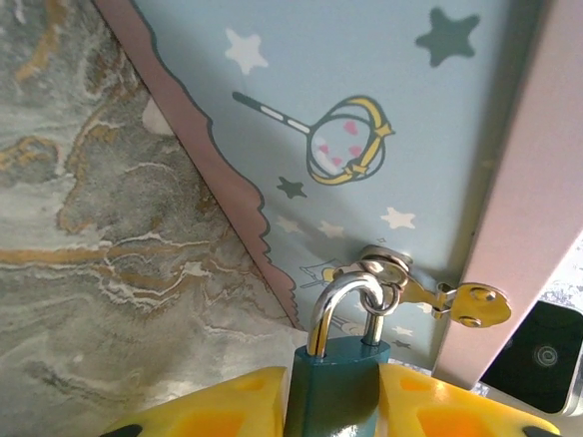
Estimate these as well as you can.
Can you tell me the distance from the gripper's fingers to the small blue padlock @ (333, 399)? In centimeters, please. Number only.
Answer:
0.7
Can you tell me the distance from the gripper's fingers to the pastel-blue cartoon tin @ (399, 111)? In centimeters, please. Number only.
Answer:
6.6
